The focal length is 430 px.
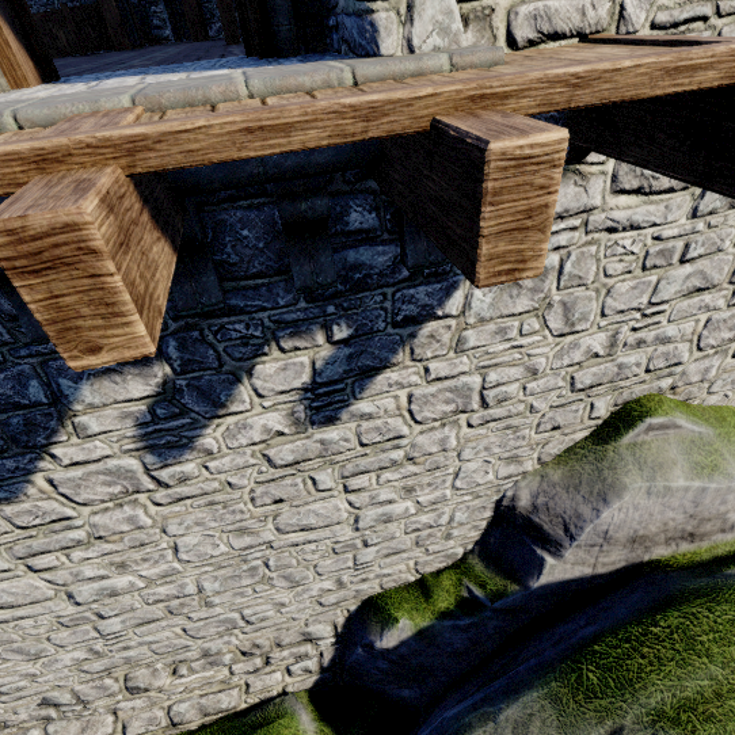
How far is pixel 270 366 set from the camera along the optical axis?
3859 mm

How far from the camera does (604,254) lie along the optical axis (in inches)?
159

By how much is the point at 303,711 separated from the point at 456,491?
16.4 ft

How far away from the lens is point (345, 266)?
3.47m

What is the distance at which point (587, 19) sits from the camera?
2870 millimetres

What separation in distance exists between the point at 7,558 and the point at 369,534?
407 cm

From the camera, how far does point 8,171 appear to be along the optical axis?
1.55 meters

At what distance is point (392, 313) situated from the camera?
12.6ft

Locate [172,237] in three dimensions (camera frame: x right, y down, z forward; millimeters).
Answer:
(-974, -645, 2183)

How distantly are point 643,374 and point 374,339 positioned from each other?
352 cm

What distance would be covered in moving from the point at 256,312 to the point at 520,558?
17.6 ft

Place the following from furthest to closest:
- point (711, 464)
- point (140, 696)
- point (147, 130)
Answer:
point (140, 696) > point (711, 464) > point (147, 130)

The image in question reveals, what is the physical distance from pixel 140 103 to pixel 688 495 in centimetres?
672

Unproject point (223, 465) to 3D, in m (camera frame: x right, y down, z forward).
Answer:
(-1.49, 1.02, 4.44)

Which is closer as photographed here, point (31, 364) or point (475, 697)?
point (31, 364)

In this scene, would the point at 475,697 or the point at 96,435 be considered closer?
the point at 96,435

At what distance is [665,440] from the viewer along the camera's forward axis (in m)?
5.44

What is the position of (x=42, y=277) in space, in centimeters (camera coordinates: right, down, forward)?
(-97, -27, 129)

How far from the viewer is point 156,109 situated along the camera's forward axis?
82.9 inches

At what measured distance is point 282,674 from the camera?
7.43 m

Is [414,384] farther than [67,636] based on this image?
No

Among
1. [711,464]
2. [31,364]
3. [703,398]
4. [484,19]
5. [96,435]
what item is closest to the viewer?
[484,19]

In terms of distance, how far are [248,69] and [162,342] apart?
2.02 meters
